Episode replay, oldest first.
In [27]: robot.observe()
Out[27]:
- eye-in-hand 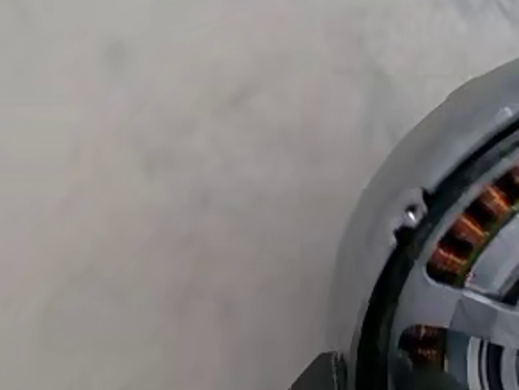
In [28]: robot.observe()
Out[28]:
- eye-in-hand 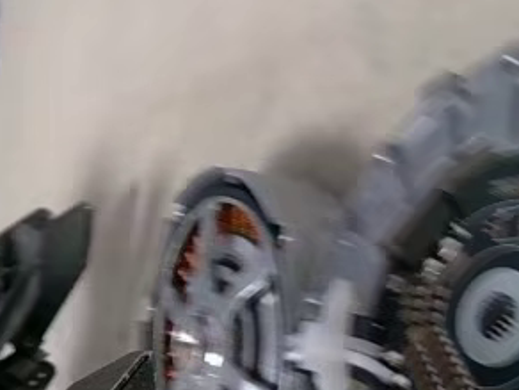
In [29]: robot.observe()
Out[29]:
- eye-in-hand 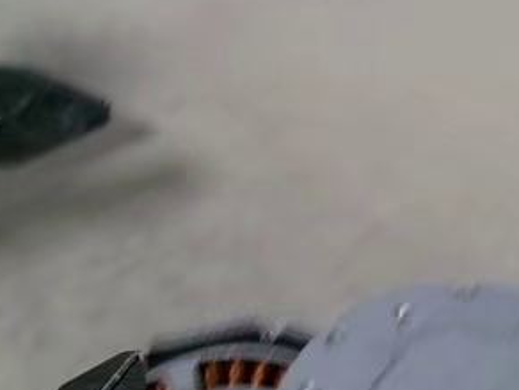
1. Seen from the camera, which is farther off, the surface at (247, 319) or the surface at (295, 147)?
The surface at (295, 147).
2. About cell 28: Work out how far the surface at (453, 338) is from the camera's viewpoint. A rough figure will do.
4 in.
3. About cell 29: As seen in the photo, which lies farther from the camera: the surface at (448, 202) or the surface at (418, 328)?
The surface at (448, 202).
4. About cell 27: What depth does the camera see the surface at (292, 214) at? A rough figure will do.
5 in.
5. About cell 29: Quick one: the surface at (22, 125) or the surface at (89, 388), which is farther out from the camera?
The surface at (22, 125).
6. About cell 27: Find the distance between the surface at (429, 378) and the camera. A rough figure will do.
3 in.
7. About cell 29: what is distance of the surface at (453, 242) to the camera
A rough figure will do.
8 in.
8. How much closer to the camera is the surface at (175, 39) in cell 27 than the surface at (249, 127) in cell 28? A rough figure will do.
3 in.
